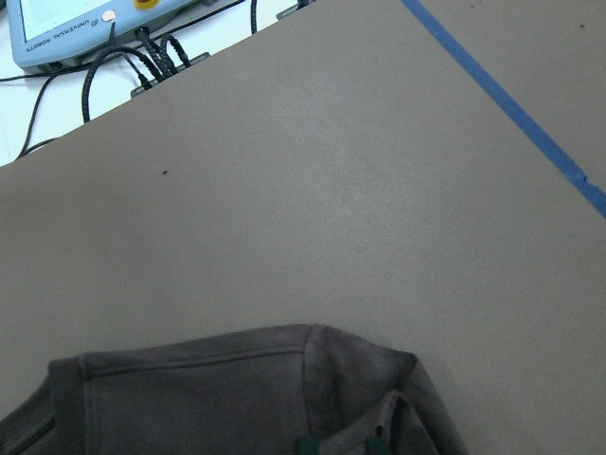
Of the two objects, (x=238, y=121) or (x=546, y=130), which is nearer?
(x=546, y=130)

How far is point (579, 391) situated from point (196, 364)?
0.19m

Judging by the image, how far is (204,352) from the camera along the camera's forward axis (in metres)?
0.25

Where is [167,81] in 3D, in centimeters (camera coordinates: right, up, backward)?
(-10.6, 11.2, -33.9)

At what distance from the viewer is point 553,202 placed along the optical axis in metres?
0.25

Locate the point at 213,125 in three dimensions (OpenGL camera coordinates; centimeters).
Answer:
(-6.5, 7.2, -31.3)

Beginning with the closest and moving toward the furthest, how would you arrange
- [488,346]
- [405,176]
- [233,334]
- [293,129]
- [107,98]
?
[488,346] → [233,334] → [405,176] → [293,129] → [107,98]

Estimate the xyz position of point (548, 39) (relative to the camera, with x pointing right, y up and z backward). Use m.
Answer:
(0.164, 0.125, -0.293)

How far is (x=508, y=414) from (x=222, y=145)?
0.23 meters

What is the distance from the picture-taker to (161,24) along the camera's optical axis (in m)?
0.48

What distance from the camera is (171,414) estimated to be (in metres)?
0.23

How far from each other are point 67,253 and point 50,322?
0.05 m

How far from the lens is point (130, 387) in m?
0.24

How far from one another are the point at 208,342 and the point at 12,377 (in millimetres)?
123

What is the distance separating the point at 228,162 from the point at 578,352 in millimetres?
229

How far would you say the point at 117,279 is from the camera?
0.903 feet

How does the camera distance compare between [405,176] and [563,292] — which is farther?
[405,176]

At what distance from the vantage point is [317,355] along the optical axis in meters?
0.23

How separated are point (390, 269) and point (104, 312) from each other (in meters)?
0.17

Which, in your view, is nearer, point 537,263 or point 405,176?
point 537,263

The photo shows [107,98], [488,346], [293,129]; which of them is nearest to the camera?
[488,346]

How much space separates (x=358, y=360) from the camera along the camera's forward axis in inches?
8.95

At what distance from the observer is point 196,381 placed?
240mm
